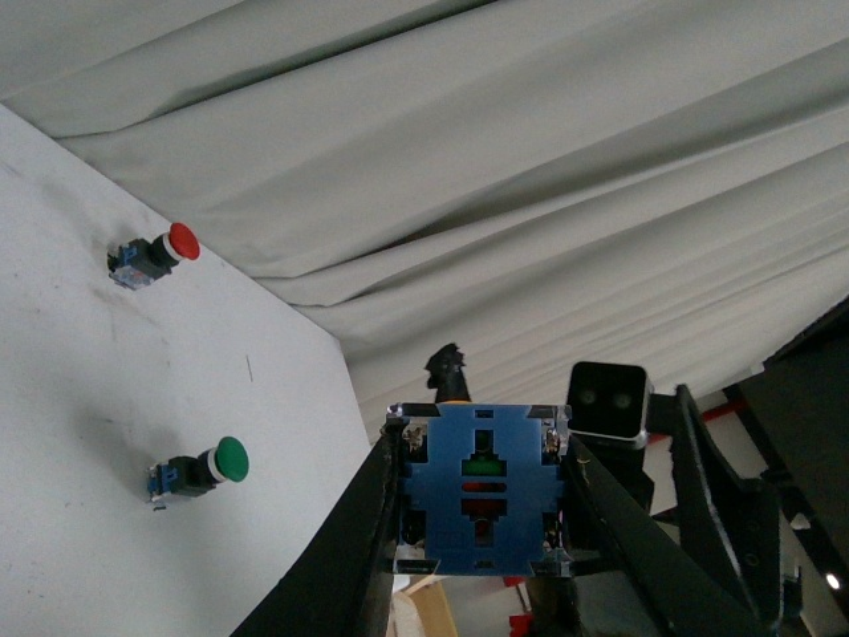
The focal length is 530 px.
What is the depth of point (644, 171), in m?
0.748
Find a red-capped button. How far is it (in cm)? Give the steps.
Pixel: (181, 238)
Opposite edges: (171, 229), (198, 256)
Apparent span = sqrt((198 - 171)**2 + (256 - 229)**2) = 38 px
Actual span ~ 3.3 cm
Depth = focal length * actual span / apparent span = 530 * 3.3 / 38 = 46.0 cm
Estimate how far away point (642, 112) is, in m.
0.641
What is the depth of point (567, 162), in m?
0.703
